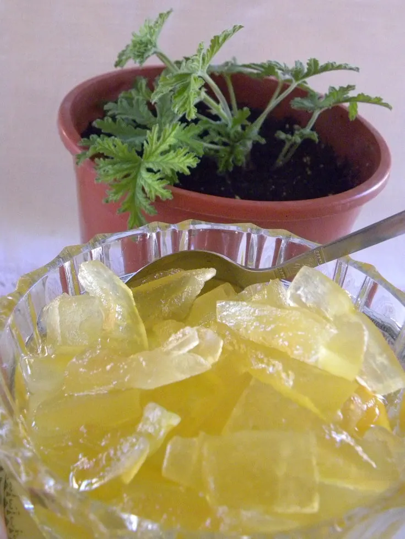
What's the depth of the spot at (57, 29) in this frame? roughly 46.0 centimeters
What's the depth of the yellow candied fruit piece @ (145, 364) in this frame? roughly 25.2 centimeters
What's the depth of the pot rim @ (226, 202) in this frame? roughly 33.5 centimeters
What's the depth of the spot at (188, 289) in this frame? roughly 29.2 centimeters
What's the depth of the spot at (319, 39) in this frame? roughly 46.5 centimeters
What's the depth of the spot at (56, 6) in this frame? roughly 45.1 centimeters
